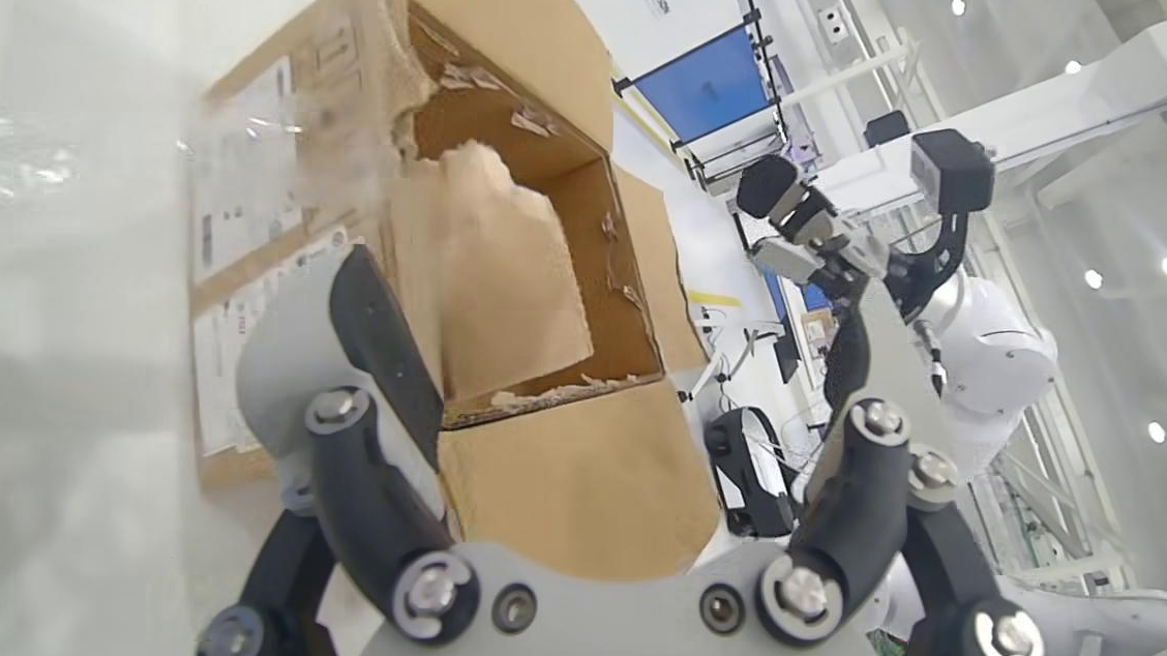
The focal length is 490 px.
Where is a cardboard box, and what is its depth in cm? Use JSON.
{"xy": [450, 42], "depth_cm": 31.6}
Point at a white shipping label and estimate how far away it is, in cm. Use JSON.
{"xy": [220, 334], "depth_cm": 25.0}
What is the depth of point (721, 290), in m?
4.95
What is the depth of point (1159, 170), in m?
5.49
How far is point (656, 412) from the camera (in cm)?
40.4
